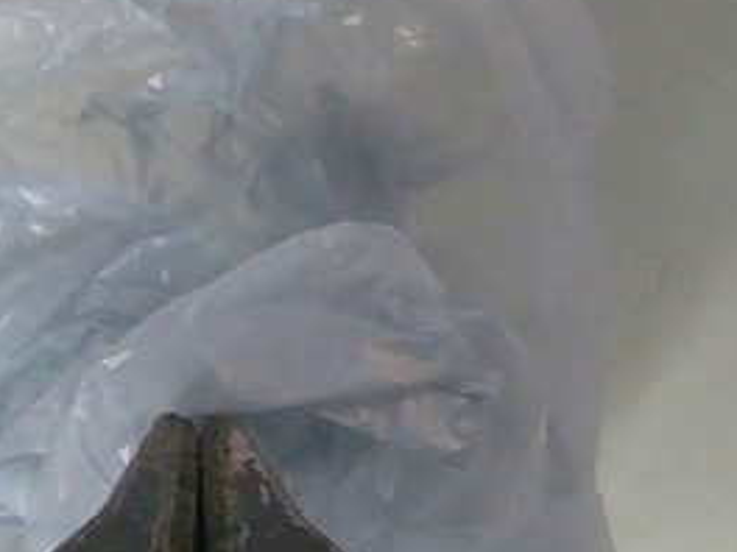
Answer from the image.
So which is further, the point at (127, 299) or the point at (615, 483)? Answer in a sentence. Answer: Of the pair the point at (127, 299) and the point at (615, 483), the one farther out is the point at (615, 483).
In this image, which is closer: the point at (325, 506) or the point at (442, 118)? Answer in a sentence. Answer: The point at (325, 506) and the point at (442, 118) differ in depth, and the closer of them is the point at (325, 506).
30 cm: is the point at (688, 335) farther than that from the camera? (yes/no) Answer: Yes.
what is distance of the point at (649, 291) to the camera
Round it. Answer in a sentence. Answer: From where the picture was taken, the point at (649, 291) is about 38 cm away.
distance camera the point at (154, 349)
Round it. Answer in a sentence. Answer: From the lens, the point at (154, 349) is about 16 cm away.
